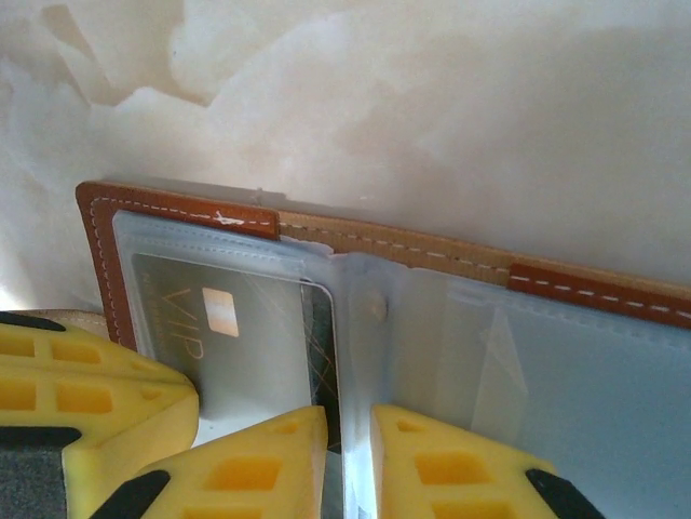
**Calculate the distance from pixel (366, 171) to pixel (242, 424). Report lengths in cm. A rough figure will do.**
7 centimetres

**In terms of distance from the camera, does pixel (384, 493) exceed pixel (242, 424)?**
no

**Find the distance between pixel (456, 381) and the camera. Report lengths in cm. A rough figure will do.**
8 centimetres

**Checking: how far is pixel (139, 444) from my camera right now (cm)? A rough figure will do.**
8 centimetres

